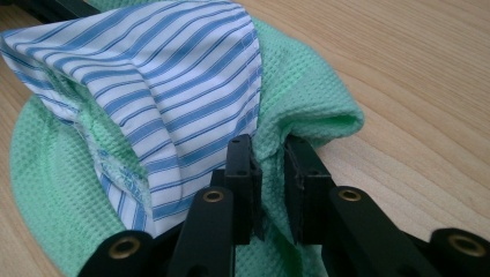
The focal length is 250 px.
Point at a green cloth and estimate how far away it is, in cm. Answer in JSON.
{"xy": [310, 110], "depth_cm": 8.4}
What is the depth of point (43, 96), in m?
0.09
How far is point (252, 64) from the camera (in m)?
0.10
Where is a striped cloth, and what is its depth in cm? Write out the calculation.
Position in the image: (162, 58)
Opposite edges: (82, 134), (247, 14)
Span in pixels = sqrt((247 - 82)^2 + (134 - 14)^2) = 204 px
Physical span: about 8.2 cm
Depth = focal length * physical span / span in pixels = 250 * 8.2 / 204 = 10.0 cm
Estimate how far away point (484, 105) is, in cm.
13.2
